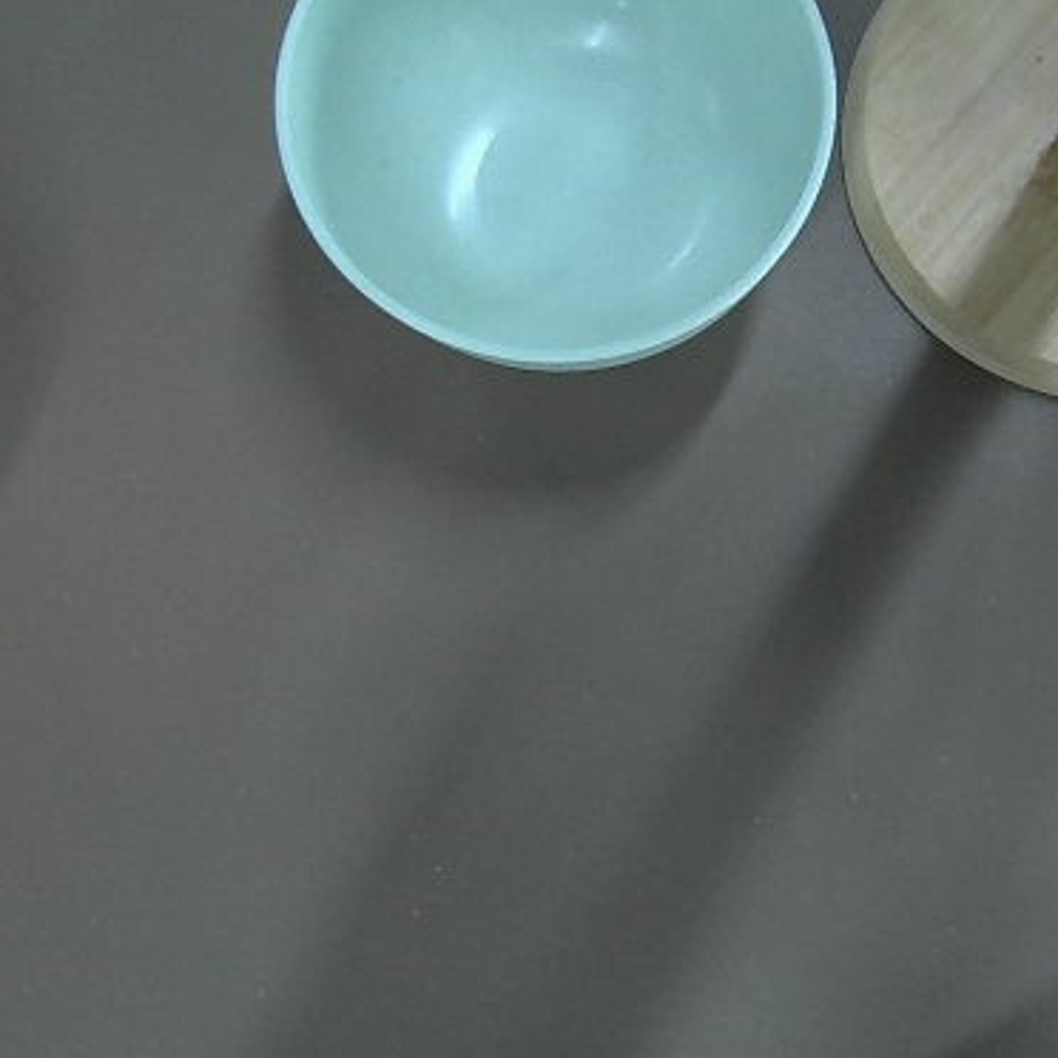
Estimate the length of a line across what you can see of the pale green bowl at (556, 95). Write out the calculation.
Physical size ≈ 13.2 cm
Opposite edges: (277, 126), (831, 126)
Size in the image = 831 - 277 = 554 px
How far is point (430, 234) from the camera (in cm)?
35.0
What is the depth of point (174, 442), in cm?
36.0
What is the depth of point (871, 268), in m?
0.370
